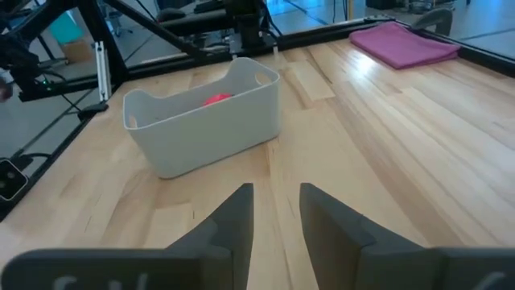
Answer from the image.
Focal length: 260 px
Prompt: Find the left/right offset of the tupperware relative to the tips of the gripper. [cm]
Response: Left: 6.9 cm.

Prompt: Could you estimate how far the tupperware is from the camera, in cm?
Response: 29.8 cm.

